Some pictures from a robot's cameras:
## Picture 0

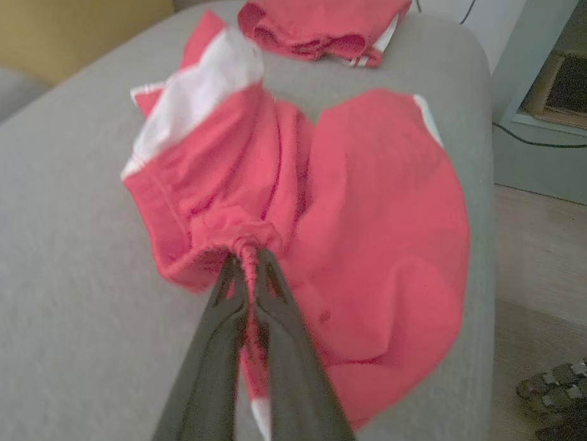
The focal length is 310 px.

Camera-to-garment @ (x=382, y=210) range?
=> 17.3 centimetres
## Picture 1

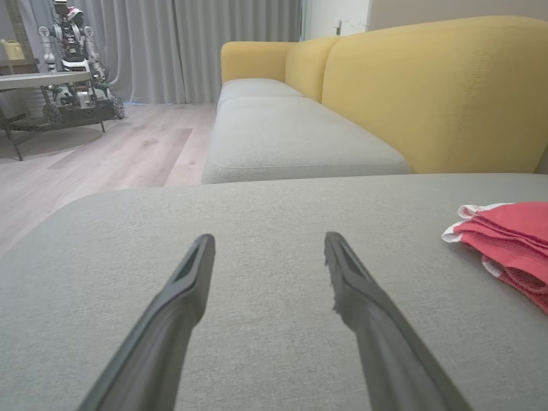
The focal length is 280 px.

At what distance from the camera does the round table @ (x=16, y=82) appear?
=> 160.6 centimetres
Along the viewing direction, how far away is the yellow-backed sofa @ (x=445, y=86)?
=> 68.3 centimetres
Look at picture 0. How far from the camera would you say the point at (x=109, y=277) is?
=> 16.8 centimetres
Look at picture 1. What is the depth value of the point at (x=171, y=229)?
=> 36.8 centimetres
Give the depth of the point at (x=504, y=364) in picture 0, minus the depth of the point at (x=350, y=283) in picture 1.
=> 48.2 centimetres
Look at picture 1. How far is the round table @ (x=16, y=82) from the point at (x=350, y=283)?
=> 236.0 centimetres
